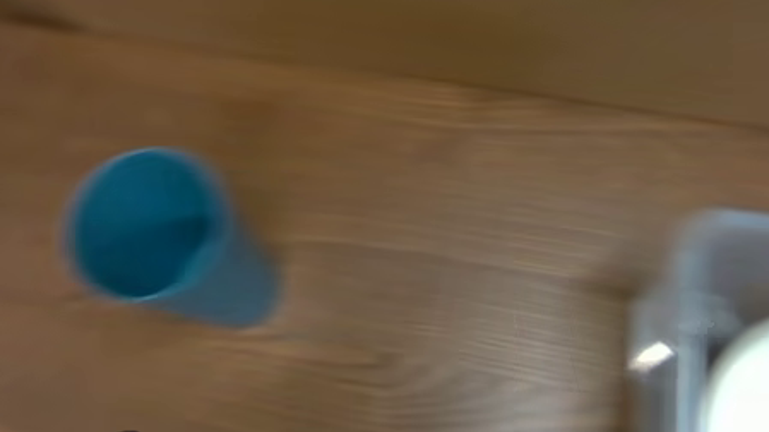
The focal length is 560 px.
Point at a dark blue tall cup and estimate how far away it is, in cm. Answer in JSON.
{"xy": [166, 252], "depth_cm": 41.5}
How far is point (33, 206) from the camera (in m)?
0.51
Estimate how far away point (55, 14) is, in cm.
53.5
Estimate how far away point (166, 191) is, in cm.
36.3
